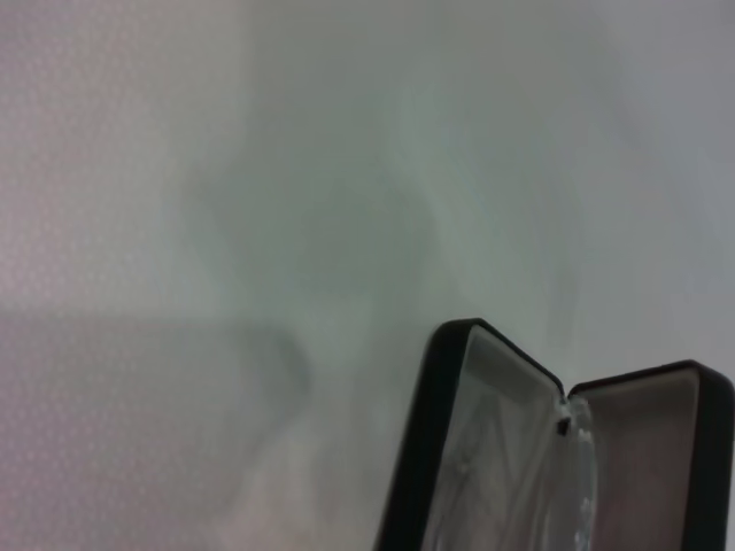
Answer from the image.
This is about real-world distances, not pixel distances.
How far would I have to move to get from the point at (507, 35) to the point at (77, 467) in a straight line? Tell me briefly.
Roughly 22 cm in a straight line.
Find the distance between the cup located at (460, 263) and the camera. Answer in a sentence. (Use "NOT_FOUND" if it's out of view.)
NOT_FOUND
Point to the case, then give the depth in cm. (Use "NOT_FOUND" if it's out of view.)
(426, 459), 20 cm
